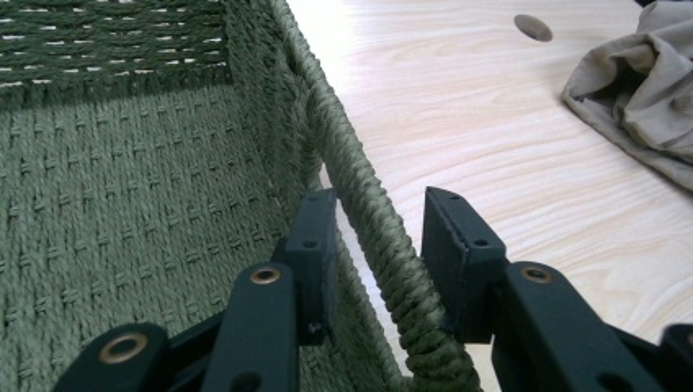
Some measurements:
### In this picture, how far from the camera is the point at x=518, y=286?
69 millimetres

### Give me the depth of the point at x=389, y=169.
253 millimetres

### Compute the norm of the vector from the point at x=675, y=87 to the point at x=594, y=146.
78 millimetres

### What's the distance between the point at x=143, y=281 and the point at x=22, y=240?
65 millimetres

